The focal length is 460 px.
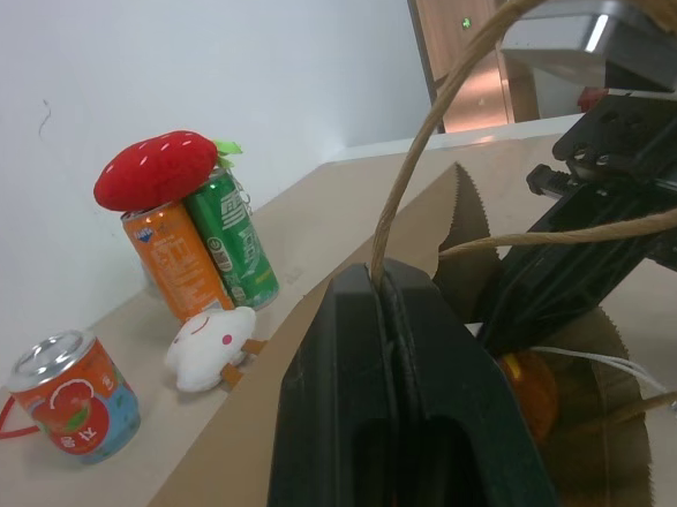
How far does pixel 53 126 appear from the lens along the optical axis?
1.799 feet

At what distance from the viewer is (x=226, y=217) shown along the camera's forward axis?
45.1 cm

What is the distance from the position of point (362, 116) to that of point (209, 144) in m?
0.632

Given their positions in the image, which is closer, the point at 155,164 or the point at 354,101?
the point at 155,164

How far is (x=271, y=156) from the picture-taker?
809 millimetres

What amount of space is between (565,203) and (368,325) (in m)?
0.123

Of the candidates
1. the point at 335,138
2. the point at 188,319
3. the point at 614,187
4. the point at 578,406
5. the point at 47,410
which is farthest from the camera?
the point at 335,138

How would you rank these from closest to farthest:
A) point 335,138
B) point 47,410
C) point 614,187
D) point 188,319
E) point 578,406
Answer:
1. point 614,187
2. point 578,406
3. point 47,410
4. point 188,319
5. point 335,138

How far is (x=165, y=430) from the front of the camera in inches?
13.97

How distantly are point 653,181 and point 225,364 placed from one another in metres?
0.324

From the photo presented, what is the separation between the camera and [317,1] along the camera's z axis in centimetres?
89.1

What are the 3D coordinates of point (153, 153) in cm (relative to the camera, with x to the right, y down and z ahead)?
(-16.2, -8.8, 40.0)

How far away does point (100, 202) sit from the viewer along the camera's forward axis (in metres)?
0.394

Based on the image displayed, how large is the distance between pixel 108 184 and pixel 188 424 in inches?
8.35

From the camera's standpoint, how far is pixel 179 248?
0.423 meters

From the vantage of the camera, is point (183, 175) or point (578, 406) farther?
point (183, 175)

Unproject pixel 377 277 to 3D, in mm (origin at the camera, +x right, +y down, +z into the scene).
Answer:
(7, 4, 86)

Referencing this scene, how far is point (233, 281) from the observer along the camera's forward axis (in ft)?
1.508

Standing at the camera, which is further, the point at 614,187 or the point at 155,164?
the point at 155,164

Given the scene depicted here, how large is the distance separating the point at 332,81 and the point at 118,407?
754 millimetres

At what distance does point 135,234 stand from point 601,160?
0.376m

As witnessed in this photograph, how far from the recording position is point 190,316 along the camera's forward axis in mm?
434

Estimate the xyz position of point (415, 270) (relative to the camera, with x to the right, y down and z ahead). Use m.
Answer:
(0.015, 0.003, 0.086)
